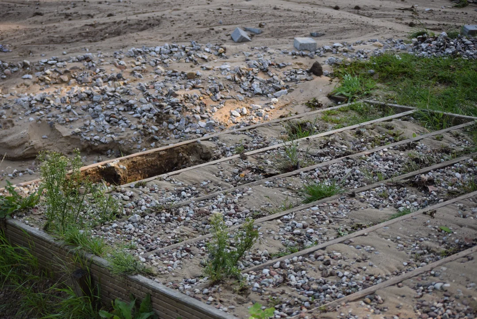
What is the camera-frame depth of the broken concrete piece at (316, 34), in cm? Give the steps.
Edges: (310, 34), (325, 34)
True span across the view: about 26.4 cm
Apparent span = 325 - 310 = 15 px
Focal length: about 490 px
Depth = focal length * true span / apparent span = 490 * 26.4 / 15 = 862.4 cm
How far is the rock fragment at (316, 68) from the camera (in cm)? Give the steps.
Edges: (311, 67), (323, 74)
True span across the view: about 20.0 cm
Apparent span = sqrt((323 - 311)^2 + (74 - 67)^2) = 14 px
Depth = focal length * true span / apparent span = 490 * 20.0 / 14 = 700.0 cm
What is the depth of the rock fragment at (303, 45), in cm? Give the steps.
Edges: (293, 43), (316, 44)
True span across the view: about 37.0 cm
Apparent span = sqrt((316 - 293)^2 + (44 - 43)^2) = 23 px
Depth = focal length * true span / apparent span = 490 * 37.0 / 23 = 788.3 cm
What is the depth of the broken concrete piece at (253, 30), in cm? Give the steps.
Edges: (244, 30), (262, 31)
True span across the view: about 32.7 cm
Apparent span = sqrt((262 - 244)^2 + (31 - 30)^2) = 18 px
Depth = focal length * true span / apparent span = 490 * 32.7 / 18 = 890.2 cm
